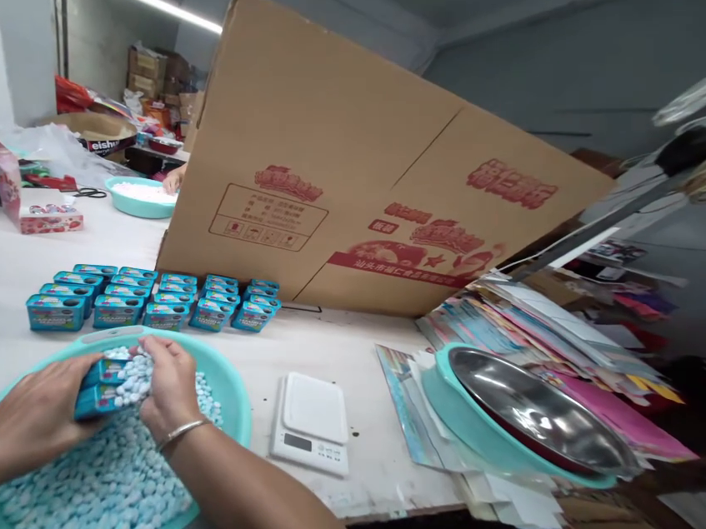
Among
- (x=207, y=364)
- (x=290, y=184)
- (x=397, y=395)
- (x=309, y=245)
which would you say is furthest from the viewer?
(x=397, y=395)

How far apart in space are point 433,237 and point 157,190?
104.8 cm

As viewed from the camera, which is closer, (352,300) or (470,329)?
(352,300)

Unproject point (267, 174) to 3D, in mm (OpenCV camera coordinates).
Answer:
(-158, -234, 476)

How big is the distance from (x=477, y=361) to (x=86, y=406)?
843mm

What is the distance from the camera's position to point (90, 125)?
116.0 centimetres

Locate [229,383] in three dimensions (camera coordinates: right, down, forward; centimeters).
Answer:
(-19.2, 25.8, 39.1)

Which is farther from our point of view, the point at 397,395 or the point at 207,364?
the point at 397,395

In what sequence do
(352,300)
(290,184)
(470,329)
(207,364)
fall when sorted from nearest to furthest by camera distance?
(207,364) → (290,184) → (352,300) → (470,329)

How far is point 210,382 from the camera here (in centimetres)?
40.5

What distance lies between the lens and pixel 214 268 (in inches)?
23.87

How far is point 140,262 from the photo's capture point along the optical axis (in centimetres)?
65.3

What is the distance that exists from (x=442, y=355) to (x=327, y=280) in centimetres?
33.5

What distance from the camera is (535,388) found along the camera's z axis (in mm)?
798

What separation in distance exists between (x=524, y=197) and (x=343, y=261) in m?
0.45

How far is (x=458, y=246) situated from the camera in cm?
87.2

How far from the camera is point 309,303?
0.85 meters

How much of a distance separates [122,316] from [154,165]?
3.35m

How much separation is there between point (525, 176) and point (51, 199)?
1.26 m

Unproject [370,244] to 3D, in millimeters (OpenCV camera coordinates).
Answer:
(40, -68, 735)

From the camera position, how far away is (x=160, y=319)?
1.424ft

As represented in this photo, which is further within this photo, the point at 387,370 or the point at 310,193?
the point at 387,370

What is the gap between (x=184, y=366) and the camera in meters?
0.27
